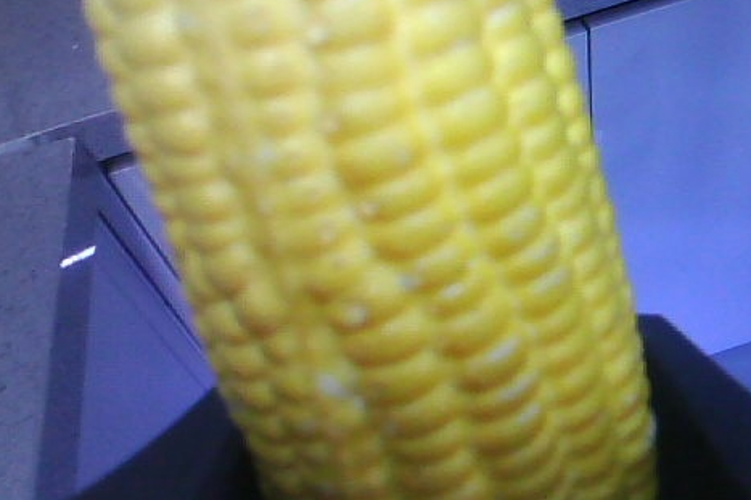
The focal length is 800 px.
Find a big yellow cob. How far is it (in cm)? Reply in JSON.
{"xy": [324, 15], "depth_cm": 7.0}
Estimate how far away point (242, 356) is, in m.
0.083
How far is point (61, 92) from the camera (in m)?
0.585
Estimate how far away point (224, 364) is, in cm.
8.6
